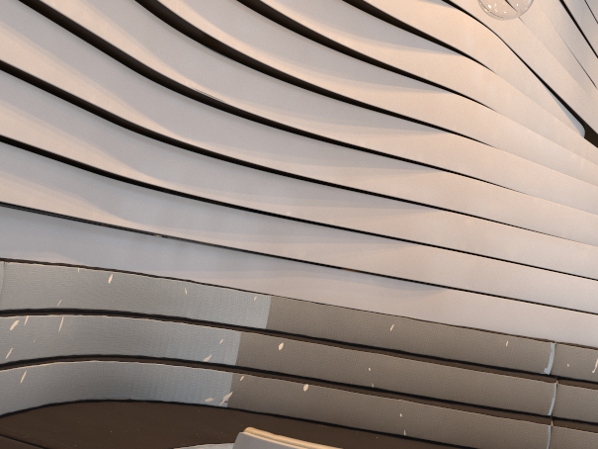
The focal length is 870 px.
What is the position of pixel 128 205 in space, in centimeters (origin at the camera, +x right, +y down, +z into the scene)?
(-66, -7, 340)

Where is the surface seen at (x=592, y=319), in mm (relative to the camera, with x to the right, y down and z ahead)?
(1503, 489, 4425)

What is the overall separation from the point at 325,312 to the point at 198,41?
4.58 feet

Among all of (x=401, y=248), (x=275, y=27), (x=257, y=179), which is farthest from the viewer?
(x=401, y=248)

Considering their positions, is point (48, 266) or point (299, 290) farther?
point (299, 290)

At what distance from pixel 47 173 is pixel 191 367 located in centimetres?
125

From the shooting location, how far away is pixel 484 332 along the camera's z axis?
13.6 feet

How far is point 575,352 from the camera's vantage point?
4.26m

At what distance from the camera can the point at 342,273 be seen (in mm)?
4032

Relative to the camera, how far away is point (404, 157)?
4.00 metres

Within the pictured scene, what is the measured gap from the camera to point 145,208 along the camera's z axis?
11.5ft

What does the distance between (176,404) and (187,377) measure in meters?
0.13

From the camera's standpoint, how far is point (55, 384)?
3.22m

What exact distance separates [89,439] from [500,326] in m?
2.21

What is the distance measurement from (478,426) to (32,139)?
234 centimetres

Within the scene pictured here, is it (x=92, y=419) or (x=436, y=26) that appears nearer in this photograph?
(x=92, y=419)

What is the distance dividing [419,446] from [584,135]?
341 cm

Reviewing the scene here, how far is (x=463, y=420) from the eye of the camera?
3.86 m

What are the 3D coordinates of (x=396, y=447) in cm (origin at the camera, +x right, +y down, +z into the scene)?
(41, 94, 363)

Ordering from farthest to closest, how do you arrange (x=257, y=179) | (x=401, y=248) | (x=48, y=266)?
(x=401, y=248) > (x=257, y=179) > (x=48, y=266)

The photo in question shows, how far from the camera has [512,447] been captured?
3.87 m

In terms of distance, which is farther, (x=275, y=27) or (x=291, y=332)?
(x=291, y=332)

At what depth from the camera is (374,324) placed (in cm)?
405
